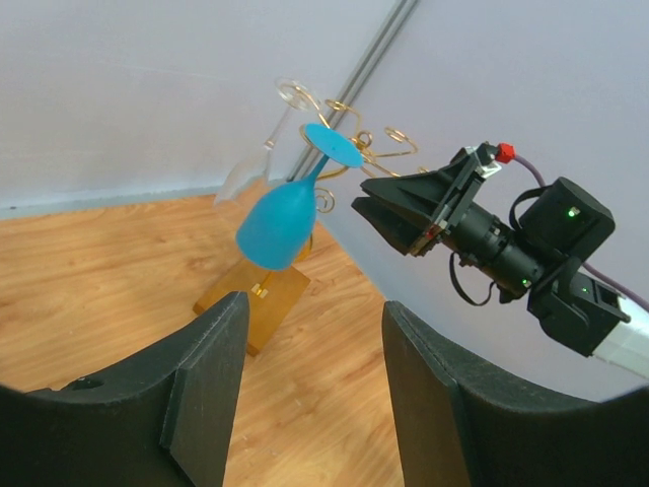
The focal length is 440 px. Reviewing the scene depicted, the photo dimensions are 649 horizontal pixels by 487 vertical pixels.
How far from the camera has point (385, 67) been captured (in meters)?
0.926

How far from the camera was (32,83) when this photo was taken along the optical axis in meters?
0.522

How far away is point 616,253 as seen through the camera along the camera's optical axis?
0.744m

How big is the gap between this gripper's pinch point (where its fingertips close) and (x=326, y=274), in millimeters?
750

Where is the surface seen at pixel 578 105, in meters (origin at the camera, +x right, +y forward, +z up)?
(0.424, 0.736, 0.231)

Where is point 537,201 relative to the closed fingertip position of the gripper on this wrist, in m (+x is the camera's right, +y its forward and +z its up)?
(0.217, 0.291, 0.062)

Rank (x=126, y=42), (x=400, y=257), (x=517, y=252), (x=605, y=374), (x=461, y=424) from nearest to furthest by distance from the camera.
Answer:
(x=461, y=424) < (x=517, y=252) < (x=126, y=42) < (x=605, y=374) < (x=400, y=257)

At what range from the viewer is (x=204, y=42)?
643mm

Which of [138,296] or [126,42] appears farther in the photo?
[138,296]

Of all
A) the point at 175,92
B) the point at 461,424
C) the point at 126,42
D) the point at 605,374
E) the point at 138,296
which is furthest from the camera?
the point at 605,374

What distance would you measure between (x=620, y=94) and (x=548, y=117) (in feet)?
0.347

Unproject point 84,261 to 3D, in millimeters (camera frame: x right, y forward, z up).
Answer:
(-346, 618, -26)

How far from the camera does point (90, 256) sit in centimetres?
62.9

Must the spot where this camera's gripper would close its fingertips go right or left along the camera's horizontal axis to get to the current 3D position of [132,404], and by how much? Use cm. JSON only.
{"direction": "left", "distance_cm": 2.1}

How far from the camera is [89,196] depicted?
712 millimetres

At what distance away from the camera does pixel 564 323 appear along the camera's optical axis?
0.437 metres

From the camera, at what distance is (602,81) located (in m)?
0.710

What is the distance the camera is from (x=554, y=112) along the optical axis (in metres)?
0.760

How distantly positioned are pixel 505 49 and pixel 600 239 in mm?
504

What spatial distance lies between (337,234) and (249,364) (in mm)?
495

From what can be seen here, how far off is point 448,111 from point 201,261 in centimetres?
55.4

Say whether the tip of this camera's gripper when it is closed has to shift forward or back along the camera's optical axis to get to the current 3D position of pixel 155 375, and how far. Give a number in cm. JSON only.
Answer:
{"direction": "back", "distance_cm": 7.3}

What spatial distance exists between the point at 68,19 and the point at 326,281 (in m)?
0.590

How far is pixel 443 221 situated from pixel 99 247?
1.657 feet

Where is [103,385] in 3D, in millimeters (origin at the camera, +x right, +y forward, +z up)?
(-35, 69, -23)

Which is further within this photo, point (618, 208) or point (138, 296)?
point (618, 208)

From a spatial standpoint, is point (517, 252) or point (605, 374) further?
point (605, 374)
